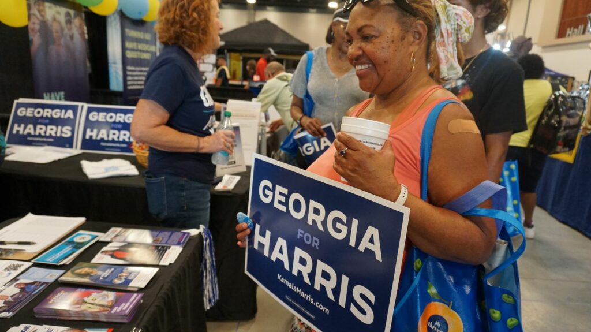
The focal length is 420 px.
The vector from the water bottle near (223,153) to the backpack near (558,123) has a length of 7.8 ft.
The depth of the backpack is 9.2 ft.
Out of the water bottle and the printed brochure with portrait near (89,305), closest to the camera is the printed brochure with portrait.
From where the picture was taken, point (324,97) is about 6.6 ft away.
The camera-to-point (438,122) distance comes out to 2.6 ft.
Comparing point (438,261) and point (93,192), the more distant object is point (93,192).
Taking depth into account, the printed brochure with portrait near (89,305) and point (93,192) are 3.6 ft apart.
